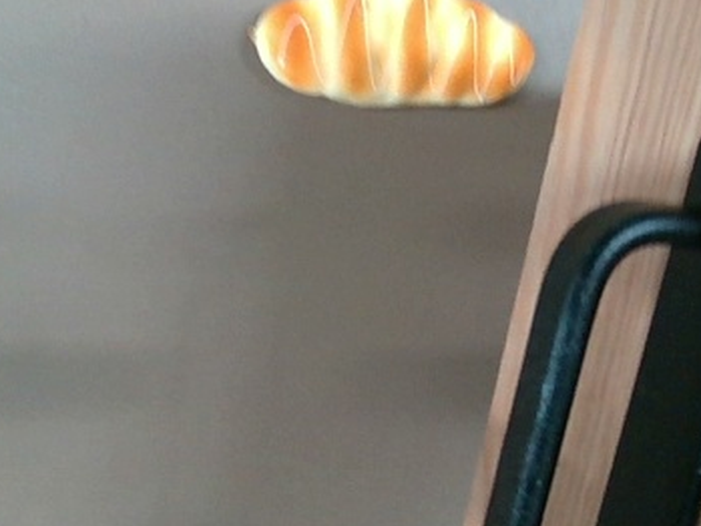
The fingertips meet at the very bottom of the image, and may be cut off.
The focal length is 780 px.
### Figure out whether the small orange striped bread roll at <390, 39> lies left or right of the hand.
Looks like right.

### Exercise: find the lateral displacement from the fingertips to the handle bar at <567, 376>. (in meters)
About 0.057 m right.

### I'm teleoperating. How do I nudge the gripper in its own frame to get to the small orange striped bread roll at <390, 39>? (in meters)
Move 0.040 m right, 0.121 m up and 0.209 m forward.

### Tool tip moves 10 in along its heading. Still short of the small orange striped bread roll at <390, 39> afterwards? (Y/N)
N

